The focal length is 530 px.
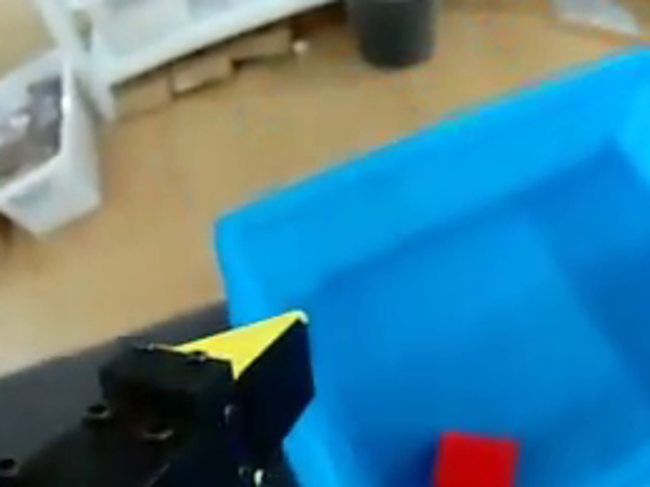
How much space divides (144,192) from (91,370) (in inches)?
41.73

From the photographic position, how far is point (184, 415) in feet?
0.27

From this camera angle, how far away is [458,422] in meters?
0.23

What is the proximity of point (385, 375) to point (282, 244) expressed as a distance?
77mm

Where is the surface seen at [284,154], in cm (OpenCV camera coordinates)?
(-9.7, -20.3, 123.7)

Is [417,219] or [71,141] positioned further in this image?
[71,141]

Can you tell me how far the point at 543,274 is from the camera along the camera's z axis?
0.25 metres

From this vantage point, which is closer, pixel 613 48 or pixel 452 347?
pixel 452 347

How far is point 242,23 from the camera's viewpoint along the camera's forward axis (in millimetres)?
1254

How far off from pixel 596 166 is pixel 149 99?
4.322ft

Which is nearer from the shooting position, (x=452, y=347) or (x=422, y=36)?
(x=452, y=347)

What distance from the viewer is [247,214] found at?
21.5 centimetres

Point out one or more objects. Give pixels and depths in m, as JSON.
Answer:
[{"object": "blue plastic box", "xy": [543, 267], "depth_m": 0.250}, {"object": "red cube", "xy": [473, 468], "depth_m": 0.195}]

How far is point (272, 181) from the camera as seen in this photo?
3.978 feet

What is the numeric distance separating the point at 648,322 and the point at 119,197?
1.27 metres

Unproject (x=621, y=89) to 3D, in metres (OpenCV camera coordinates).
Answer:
(0.143, -0.074, 0.221)

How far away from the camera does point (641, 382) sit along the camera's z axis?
0.21m

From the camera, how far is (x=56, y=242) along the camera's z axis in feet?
4.16
